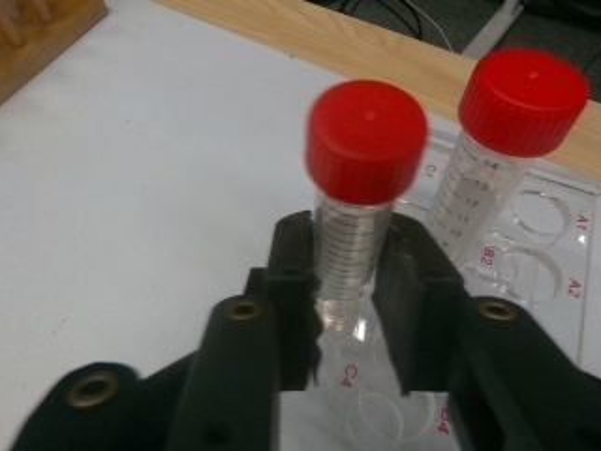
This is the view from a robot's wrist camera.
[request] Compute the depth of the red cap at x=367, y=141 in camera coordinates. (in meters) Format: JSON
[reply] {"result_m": 0.053}
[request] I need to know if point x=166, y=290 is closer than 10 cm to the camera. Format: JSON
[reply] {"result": false}
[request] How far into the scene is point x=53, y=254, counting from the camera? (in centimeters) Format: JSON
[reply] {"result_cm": 20.2}
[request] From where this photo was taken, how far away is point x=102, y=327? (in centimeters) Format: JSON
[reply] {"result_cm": 18.1}
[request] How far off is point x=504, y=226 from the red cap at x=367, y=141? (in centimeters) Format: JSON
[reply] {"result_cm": 18.0}
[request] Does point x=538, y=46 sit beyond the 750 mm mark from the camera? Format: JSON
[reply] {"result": true}
